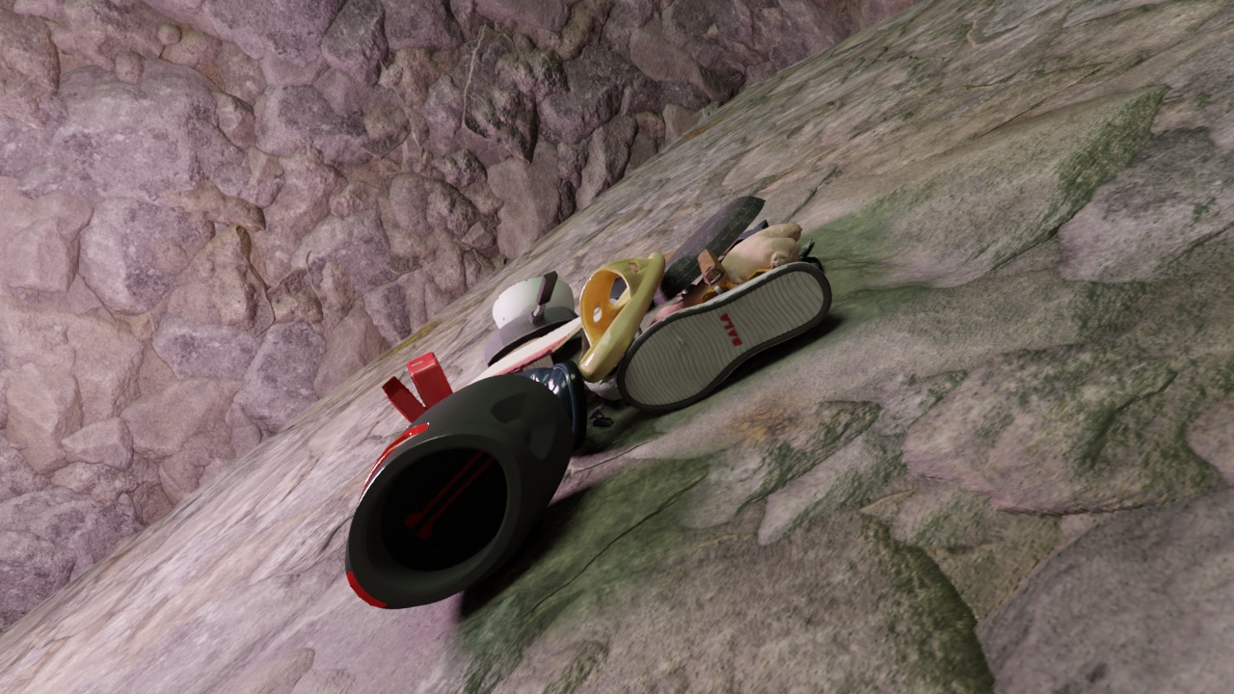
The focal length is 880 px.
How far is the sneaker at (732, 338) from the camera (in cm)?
100.1
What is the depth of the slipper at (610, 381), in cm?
119.1
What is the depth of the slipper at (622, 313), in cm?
108.7
